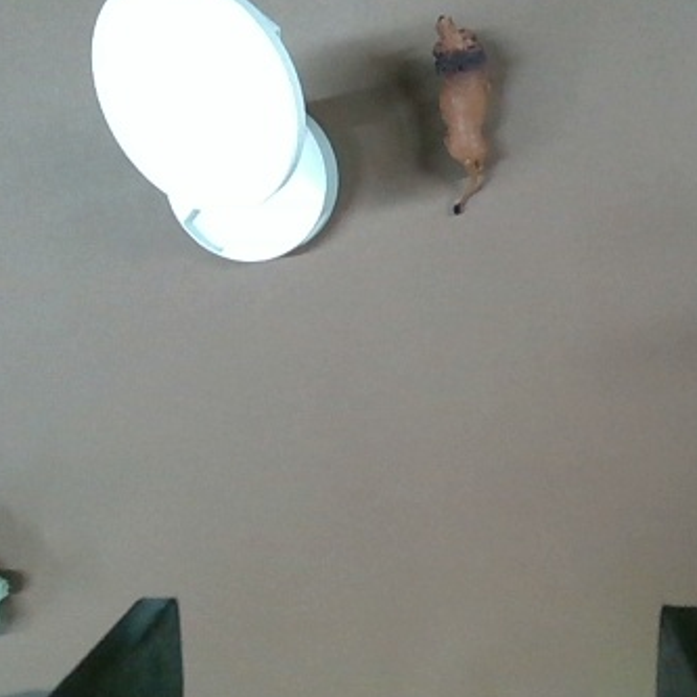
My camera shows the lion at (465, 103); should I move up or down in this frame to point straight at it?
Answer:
Up
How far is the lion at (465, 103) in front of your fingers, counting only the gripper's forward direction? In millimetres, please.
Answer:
Roughly 379 millimeters
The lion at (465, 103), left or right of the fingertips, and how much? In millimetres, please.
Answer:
6 millimeters to the right
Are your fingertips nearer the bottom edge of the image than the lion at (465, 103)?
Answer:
Yes
